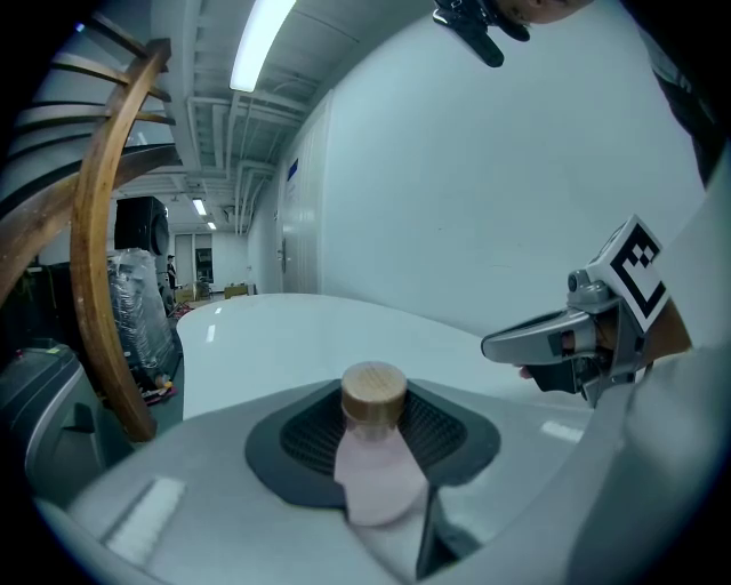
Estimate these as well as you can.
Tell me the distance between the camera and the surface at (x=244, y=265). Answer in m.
3.49 m
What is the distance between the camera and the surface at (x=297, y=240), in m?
1.21 m
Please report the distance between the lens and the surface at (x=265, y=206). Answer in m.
2.20 m
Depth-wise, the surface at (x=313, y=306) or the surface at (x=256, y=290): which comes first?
the surface at (x=313, y=306)
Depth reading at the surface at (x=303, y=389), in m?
0.20 m
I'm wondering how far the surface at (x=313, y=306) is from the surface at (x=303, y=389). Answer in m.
0.39 m
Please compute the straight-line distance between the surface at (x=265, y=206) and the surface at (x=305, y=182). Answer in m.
1.71 m
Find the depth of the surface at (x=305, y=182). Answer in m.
1.03 m
